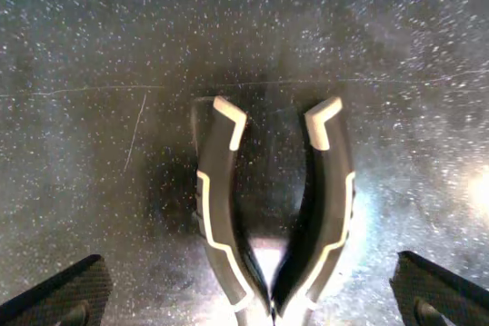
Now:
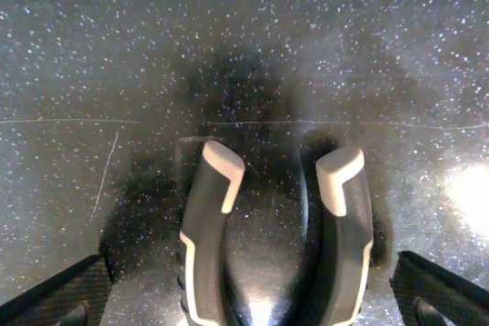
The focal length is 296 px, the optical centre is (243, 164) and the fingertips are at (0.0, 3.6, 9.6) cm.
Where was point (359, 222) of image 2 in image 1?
[341, 155]
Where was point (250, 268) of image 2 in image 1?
[255, 209]
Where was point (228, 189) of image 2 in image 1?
[234, 129]
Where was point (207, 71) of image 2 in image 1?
[214, 43]
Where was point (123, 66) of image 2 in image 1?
[149, 42]
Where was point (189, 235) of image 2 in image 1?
[204, 171]
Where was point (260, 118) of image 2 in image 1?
[258, 80]
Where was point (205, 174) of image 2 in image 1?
[216, 121]
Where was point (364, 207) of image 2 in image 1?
[345, 142]
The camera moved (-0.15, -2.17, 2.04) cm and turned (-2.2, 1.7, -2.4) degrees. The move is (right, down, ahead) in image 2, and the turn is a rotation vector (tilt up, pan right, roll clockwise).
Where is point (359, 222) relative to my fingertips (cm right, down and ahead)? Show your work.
In image 1: (341, 155)
Lens distortion: small
Corrected for the turn = (341, 155) rotated by (2.2, -1.7, 2.4) degrees = (332, 148)
Shift in y = 148 - 222 = -74 px
Pixels from centre = 148 - 164 = -16 px
Depth = (focal length * move down - pixels from centre * move ahead) / shift = (296 * (-2.17) - (-16) * 2.04) / (-74) = (-642.32 - (-32.64)) / (-74) = -609.68 / (-74) = 8.2 cm
Right of the camera = (x - centre x) * depth / focal length = (359 - 243) * 8.2 / 296 = 3.2 cm
Down from the camera = (y - centre y) * depth / focal length = (222 - 164) * 8.2 / 296 = 1.6 cm
Offset = (right, down, depth) - fingertips = (3.2, 1.6, 8.2) - (0.0, 3.6, 9.6) = (3.2, -2.0, -1.4) cm
Would closing now pinch that exact spot? no
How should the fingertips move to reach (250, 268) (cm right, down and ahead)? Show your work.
In image 1: (255, 209)
Lens distortion: small
Corrected for the turn = (255, 209) rotated by (2.2, -1.7, 2.4) degrees = (245, 198)
Shift in y = 198 - 268 = -70 px
Pixels from centre = 198 - 164 = 34 px
Depth = (focal length * move down - pixels from centre * move ahead) / shift = (296 * (-2.17) - 34 * 2.04) / (-70) = (-642.32 - 69.36) / (-70) = -711.68 / (-70) = 10.2 cm
Right of the camera = (x - centre x) * depth / focal length = (250 - 243) * 10.2 / 296 = 0.2 cm
Down from the camera = (y - centre y) * depth / focal length = (268 - 164) * 10.2 / 296 = 3.6 cm
Offset = (right, down, depth) - fingertips = (0.2, 3.6, 10.2) - (0.0, 3.6, 9.6) = (0.2, 0.0, 0.6) cm
Would closing now pinch that exact spot? yes
